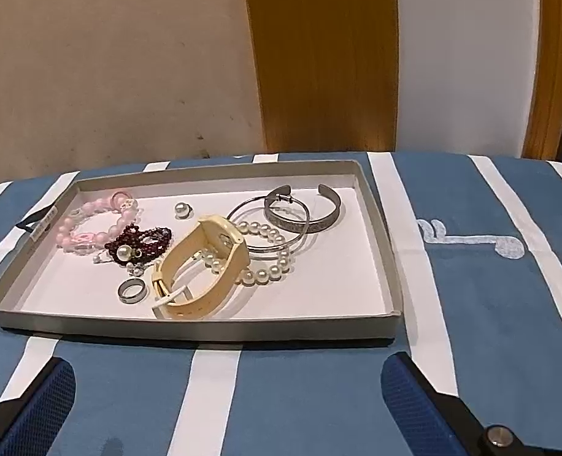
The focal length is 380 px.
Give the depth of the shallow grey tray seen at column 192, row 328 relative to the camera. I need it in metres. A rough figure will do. 0.21 metres
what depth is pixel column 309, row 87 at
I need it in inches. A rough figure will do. 16 inches
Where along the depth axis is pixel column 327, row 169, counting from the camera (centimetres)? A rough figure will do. 36 centimetres
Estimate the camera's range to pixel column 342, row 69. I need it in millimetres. 397 millimetres
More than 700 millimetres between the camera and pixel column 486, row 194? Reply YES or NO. NO
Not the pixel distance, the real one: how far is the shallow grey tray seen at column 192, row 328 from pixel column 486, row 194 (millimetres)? 315 millimetres
